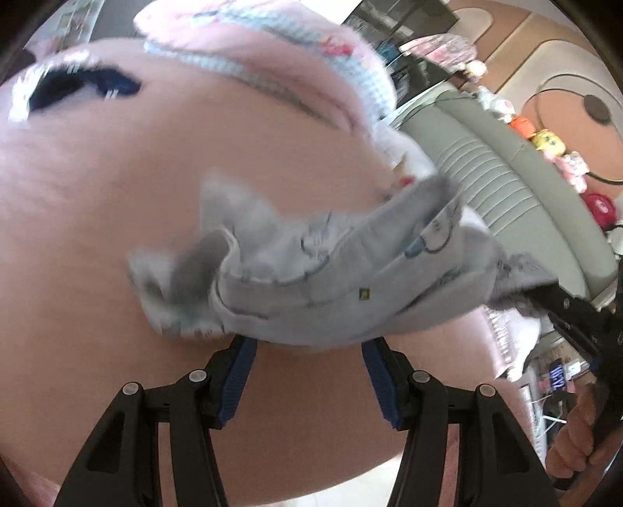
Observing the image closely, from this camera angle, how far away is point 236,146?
34.5cm

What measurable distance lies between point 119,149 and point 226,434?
1.107ft

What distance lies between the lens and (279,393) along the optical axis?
0.173m

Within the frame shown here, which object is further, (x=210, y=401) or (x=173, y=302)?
(x=173, y=302)

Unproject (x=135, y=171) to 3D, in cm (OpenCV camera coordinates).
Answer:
(-20.0, -11.1, 21.3)

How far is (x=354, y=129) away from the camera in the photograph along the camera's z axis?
0.761 meters

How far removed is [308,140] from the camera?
51.4cm

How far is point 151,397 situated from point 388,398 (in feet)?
0.277

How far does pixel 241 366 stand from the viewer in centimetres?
9.1

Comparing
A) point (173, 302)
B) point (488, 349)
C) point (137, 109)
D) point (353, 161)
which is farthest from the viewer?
point (353, 161)

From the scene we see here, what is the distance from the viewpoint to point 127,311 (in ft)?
0.469

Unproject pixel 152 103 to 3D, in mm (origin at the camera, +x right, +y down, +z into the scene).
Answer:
(-290, -305, 304)

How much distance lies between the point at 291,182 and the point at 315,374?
0.281m

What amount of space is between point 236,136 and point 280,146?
93 millimetres

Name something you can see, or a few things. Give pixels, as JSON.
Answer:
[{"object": "garment", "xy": [331, 281]}]

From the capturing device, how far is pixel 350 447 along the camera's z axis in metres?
0.168

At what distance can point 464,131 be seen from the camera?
101.2cm

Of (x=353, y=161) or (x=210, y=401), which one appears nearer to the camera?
(x=210, y=401)
